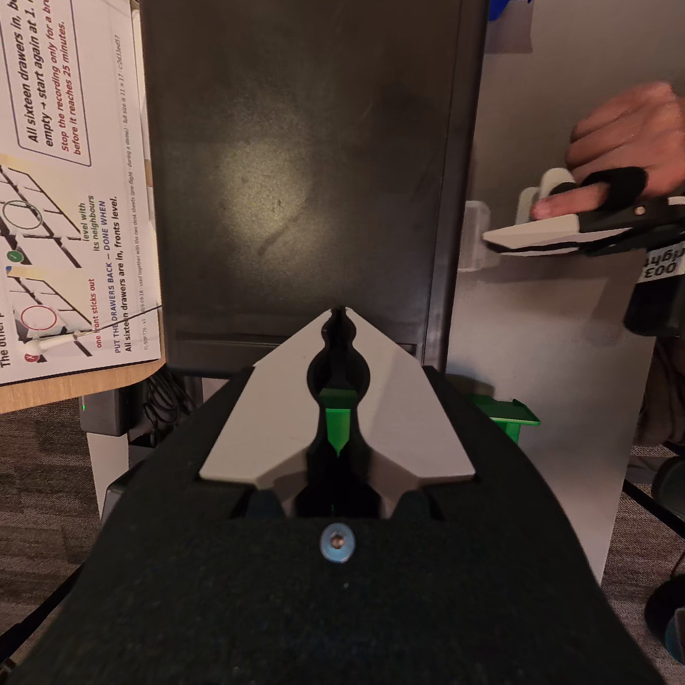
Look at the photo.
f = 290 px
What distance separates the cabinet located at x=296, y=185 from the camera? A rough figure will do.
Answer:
I'd estimate 6 in.
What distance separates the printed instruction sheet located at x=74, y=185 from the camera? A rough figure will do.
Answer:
I'd estimate 8 in.
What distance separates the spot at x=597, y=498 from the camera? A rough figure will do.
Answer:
I'd estimate 15 in.
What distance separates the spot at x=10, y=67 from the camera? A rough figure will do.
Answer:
I'd estimate 7 in.
